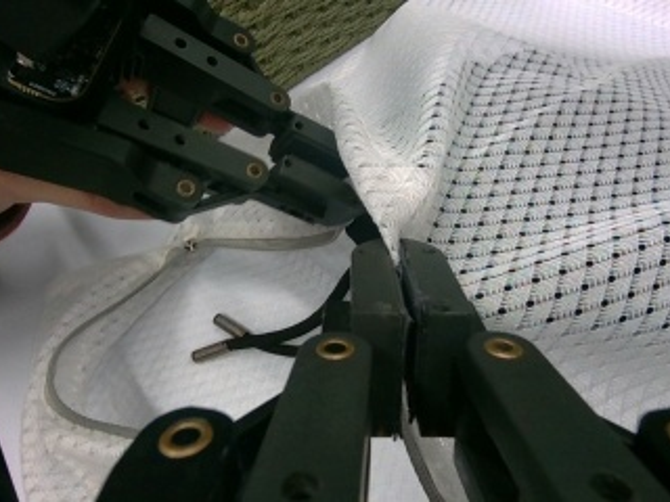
Give the depth of pixel (x=589, y=28) relative to the camera. Answer in cm. Digits only.
31.4

How far away does pixel (x=417, y=323) sit from the point where this was shot in cm? Digits only.
7.9

Which one is farther, camera-wise: pixel (x=80, y=325) or pixel (x=666, y=383)?
pixel (x=80, y=325)

Which is closer to where the photo was taken from, pixel (x=141, y=224) or pixel (x=7, y=377)?
pixel (x=7, y=377)

Tell me how far into the scene pixel (x=174, y=231) sits, measured from the camera. Answer in cm. Digits only.
25.9

